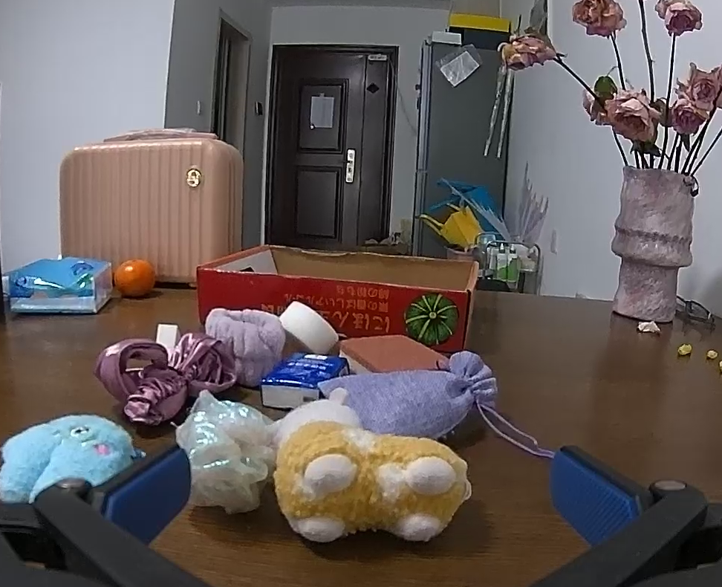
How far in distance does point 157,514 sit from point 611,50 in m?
1.784

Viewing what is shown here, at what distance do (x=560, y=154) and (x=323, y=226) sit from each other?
3321 millimetres

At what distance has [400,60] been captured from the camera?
189.60 inches

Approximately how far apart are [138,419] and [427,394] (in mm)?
212

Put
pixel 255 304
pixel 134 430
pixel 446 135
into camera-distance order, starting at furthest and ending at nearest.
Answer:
pixel 446 135, pixel 255 304, pixel 134 430

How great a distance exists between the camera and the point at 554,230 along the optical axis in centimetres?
216.6

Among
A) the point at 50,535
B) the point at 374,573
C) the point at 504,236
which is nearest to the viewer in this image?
the point at 50,535

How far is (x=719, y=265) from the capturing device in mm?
892

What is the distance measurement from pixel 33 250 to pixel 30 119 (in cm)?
85.2

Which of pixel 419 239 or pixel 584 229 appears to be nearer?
pixel 584 229

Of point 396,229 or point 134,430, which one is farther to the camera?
point 396,229

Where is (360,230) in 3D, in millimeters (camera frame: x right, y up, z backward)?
(-5, 591, -5206)

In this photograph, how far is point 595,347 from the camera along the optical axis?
0.648m

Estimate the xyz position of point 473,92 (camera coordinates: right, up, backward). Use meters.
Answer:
(0.684, 1.240, -3.203)

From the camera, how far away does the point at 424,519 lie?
0.267 m

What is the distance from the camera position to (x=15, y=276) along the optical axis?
2.157ft

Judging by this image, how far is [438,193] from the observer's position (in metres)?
3.320

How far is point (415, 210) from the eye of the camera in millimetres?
3494

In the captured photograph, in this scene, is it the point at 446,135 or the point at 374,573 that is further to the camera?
the point at 446,135

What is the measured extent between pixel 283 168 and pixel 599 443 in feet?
16.389

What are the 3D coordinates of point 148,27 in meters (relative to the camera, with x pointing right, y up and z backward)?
(-1.235, 1.561, -2.793)

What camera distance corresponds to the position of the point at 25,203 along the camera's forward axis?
120.68 inches

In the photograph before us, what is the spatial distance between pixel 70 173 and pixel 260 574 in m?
0.804
